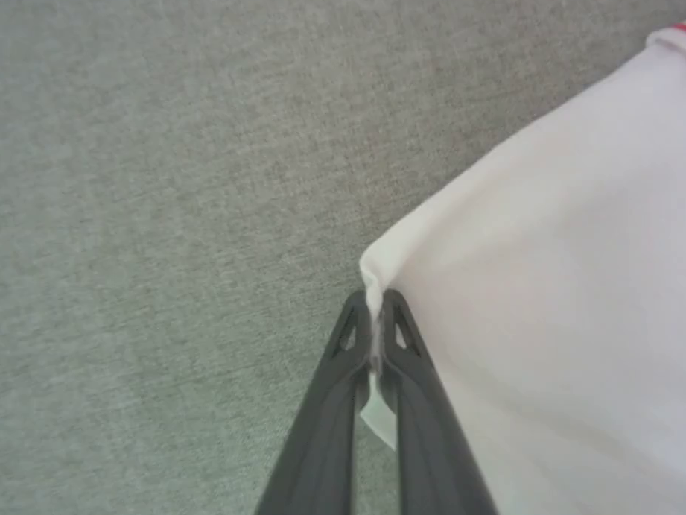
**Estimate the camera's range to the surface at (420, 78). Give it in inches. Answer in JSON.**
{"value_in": 4.5}

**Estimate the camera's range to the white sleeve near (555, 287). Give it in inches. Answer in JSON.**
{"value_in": 4.2}

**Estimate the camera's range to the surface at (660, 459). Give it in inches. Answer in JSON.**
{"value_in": 4.1}

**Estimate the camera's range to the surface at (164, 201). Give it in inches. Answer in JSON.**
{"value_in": 4.9}

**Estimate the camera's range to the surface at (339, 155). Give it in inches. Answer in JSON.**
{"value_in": 4.6}

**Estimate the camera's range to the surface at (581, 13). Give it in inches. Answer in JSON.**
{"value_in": 4.3}

